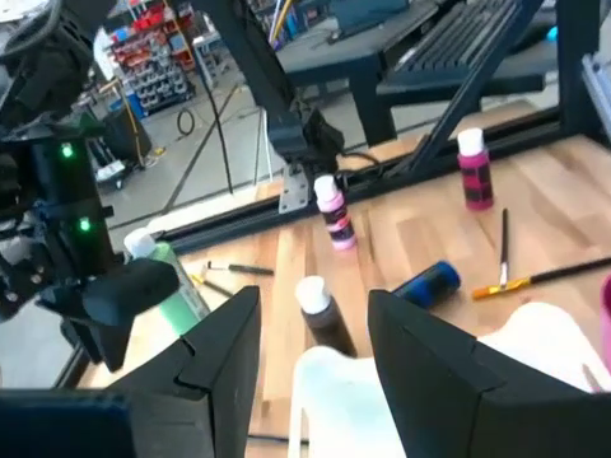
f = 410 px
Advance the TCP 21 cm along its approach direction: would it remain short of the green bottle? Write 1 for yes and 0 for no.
1
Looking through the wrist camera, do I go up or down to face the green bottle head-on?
Down
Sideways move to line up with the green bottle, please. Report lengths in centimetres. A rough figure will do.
12 cm to the left
